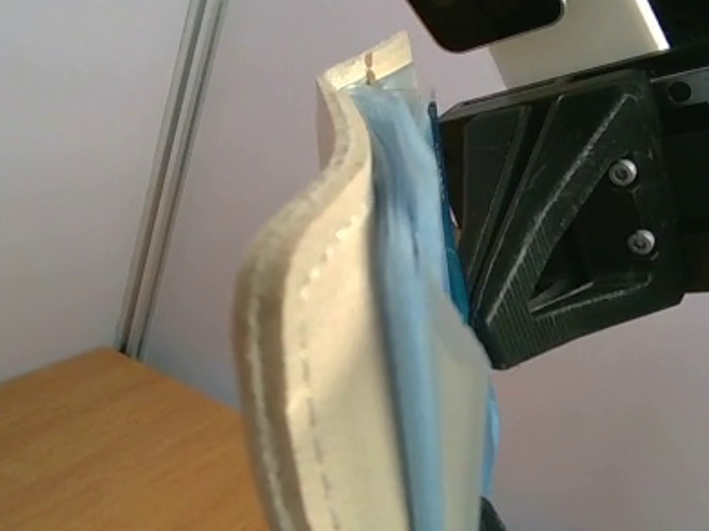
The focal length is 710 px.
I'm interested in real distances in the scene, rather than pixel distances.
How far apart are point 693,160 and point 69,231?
0.716 m

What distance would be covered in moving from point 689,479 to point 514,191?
0.654 metres

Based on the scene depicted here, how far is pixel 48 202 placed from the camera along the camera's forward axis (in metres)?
0.741

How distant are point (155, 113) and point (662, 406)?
646 millimetres

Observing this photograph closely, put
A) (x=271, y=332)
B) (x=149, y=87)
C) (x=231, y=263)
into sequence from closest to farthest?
(x=271, y=332)
(x=149, y=87)
(x=231, y=263)

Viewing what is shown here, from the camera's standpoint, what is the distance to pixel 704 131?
0.624 feet

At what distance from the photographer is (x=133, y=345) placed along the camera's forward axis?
0.937 metres

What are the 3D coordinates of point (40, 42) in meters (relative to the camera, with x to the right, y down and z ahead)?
(-0.280, -0.200, 0.660)

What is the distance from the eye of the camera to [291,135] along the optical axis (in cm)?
82.1

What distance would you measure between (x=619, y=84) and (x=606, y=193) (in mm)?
28

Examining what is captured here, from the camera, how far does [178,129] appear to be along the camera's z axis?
85.6 centimetres

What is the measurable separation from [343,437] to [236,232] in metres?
0.815

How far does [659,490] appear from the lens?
2.362 feet

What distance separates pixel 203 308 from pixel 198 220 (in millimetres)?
111

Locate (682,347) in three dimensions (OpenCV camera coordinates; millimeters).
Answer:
(331, 82, 690)

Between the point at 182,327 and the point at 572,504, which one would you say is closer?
the point at 572,504

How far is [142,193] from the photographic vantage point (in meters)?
0.870

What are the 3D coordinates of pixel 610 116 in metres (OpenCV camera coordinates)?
(0.065, -0.038, 0.177)

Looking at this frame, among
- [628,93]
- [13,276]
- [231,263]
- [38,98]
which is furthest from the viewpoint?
[231,263]

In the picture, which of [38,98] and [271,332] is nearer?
[271,332]

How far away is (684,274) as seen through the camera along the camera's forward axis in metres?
0.197

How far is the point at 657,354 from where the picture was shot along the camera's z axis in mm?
701

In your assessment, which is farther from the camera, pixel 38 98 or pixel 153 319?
pixel 153 319
